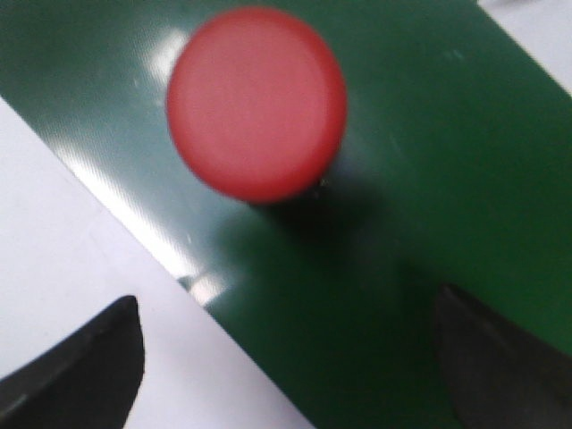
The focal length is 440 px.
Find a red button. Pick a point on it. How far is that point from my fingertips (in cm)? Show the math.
Where the fingertips would meet: at (292, 323), depth ≈ 11.7 cm
Red button: at (256, 93), depth ≈ 7.5 cm
Ahead = object depth − fingertip depth = 7.5 − 11.7 = -4.2 cm
Right of the fingertips ≈ -0.6 cm
Down from the fingertips ≈ -5.1 cm
Distance = √(ahead² + right² + down²) = √((-4.2)² + (-0.6)² + (-5.1)²) = 6.6 cm
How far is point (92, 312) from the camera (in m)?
0.24
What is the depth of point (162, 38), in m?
0.16
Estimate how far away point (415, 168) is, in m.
0.16
